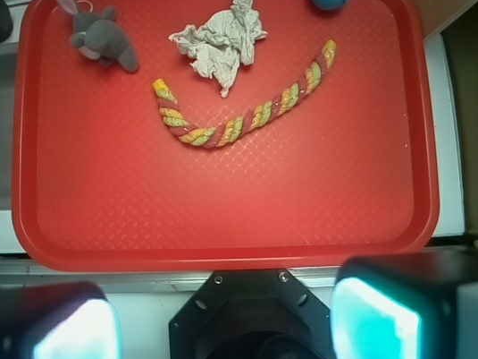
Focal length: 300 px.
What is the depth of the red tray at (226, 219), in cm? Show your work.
Actual size ≈ 40.5 cm
Edges: (14, 124), (432, 124)
Size in pixels = 432 − 14 = 418 px
Distance from the camera = focal length × actual size / size in pixels = 300 × 40.5 / 418 = 29.1 cm
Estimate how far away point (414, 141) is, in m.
0.285
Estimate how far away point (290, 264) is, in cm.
27.0
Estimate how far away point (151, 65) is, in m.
0.286
